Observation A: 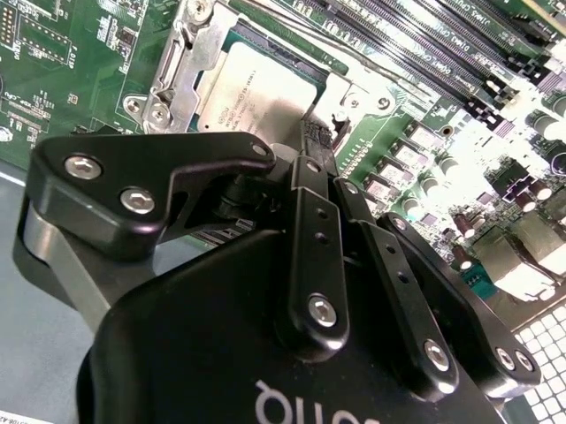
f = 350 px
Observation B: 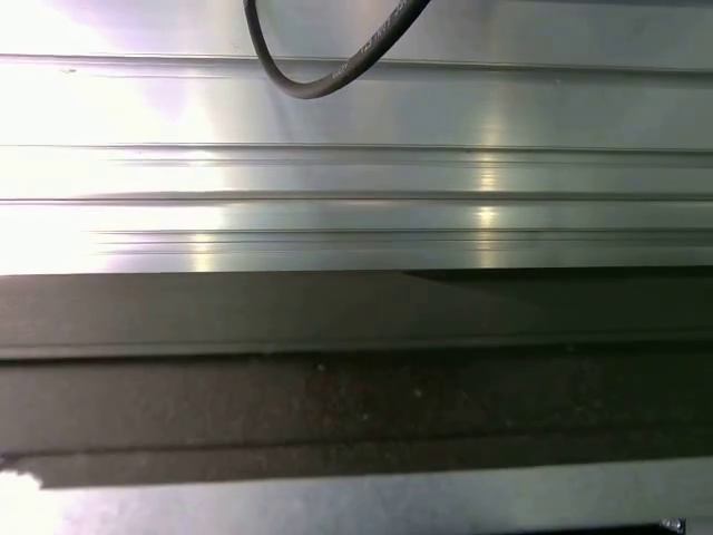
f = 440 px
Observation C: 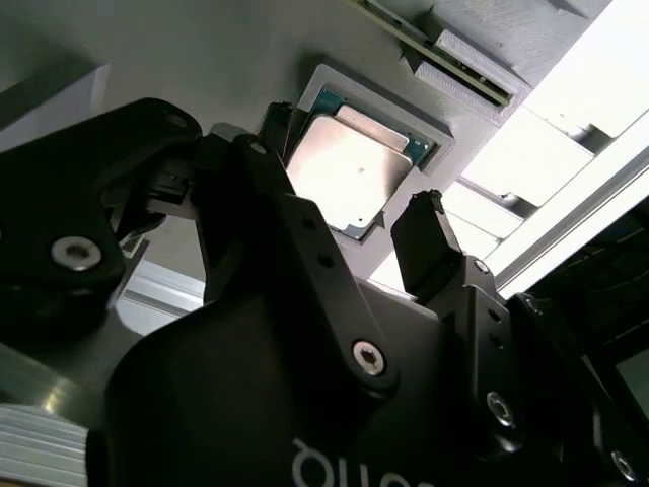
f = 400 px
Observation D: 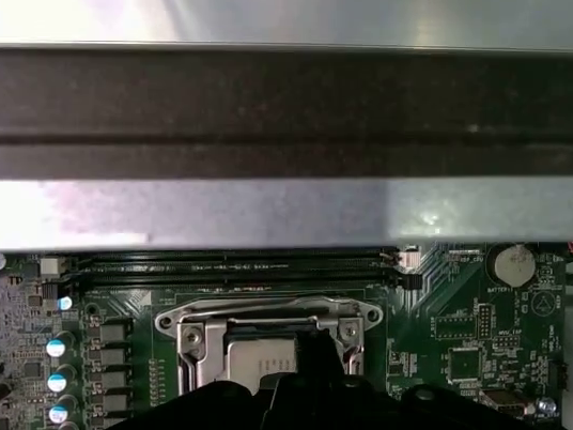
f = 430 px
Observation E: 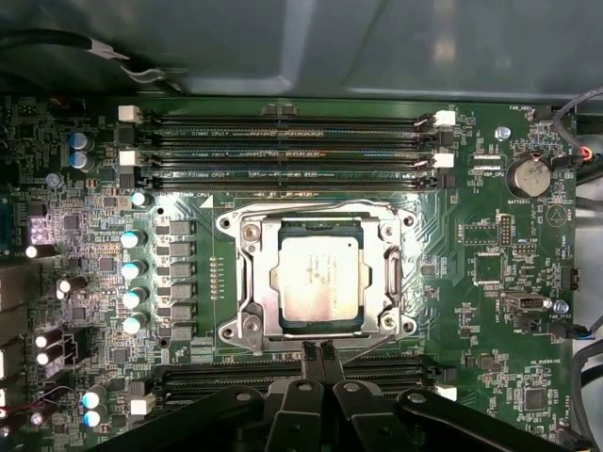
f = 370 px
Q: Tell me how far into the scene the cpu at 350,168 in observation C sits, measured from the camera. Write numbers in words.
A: Fifteen centimetres
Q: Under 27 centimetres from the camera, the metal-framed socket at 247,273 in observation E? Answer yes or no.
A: Yes
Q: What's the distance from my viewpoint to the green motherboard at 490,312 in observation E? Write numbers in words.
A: Twenty centimetres
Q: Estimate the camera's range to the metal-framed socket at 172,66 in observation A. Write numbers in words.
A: Fourteen centimetres
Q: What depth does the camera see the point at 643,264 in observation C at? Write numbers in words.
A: One hundred twenty-six centimetres
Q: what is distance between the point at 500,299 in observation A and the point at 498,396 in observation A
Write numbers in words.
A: Twelve centimetres
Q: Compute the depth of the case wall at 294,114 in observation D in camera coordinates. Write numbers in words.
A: Four centimetres
